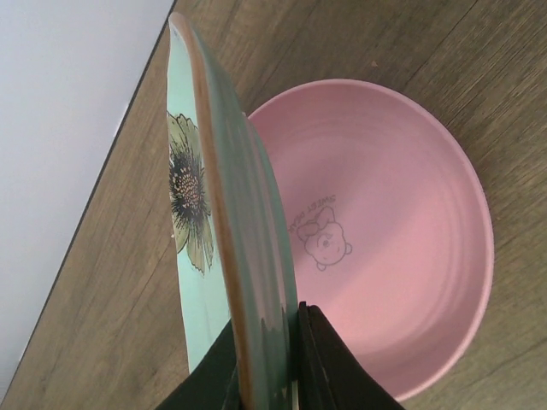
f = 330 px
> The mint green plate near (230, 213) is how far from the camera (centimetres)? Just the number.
6.7
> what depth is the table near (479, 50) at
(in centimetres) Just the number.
17.9
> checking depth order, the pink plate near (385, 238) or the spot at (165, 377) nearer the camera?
pink plate near (385, 238)
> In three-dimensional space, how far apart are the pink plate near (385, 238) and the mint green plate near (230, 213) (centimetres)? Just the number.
15.6
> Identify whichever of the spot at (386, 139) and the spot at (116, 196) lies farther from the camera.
spot at (116, 196)
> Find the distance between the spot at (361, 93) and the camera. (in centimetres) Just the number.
19.3
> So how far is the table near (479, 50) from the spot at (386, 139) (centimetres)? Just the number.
6.6
